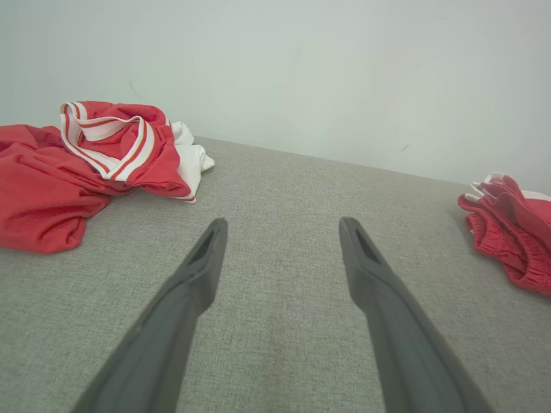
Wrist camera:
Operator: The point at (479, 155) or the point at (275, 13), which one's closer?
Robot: The point at (275, 13).
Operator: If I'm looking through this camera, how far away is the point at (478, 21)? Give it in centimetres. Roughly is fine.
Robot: 49cm.
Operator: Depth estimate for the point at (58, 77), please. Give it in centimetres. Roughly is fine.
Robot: 57cm.
